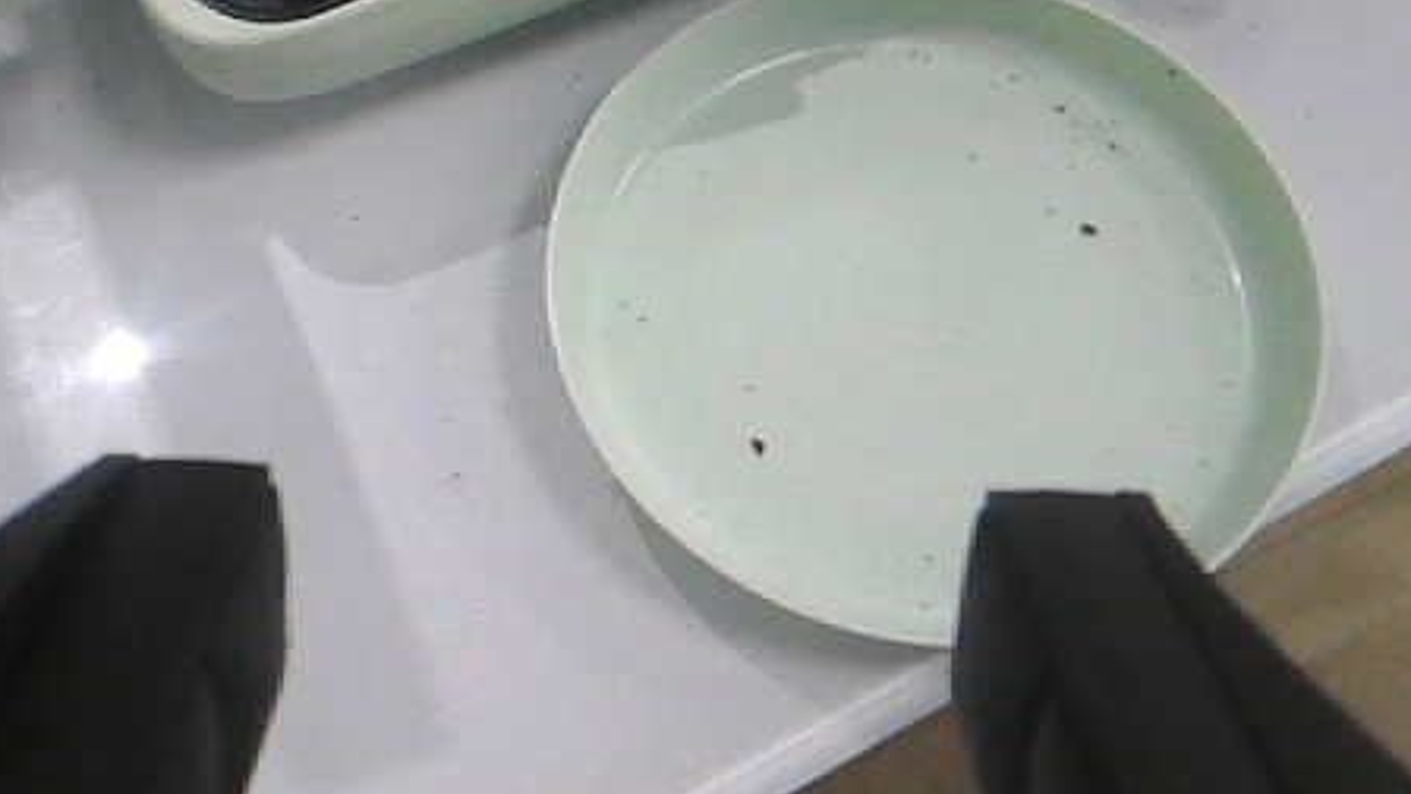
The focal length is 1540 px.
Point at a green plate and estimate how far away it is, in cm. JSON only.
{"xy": [911, 247], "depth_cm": 39.3}
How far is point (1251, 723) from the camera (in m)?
0.085
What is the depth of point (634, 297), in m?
0.386
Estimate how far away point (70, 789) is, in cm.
7.9
